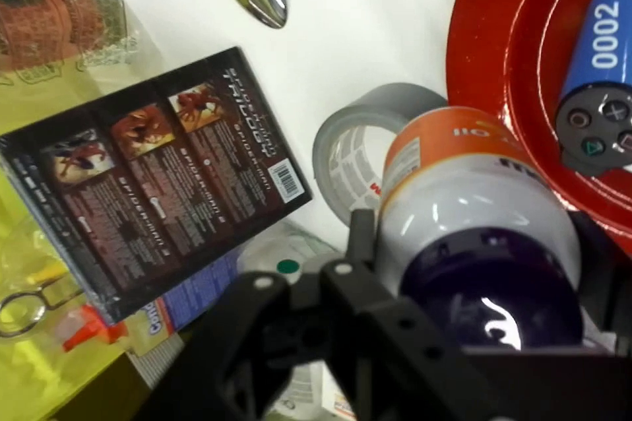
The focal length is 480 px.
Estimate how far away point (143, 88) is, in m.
0.34
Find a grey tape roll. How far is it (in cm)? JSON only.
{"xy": [398, 101], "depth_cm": 29.9}
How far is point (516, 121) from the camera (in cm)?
28.2
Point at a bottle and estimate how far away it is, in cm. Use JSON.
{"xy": [479, 255], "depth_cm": 11.9}
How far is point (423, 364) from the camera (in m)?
0.08
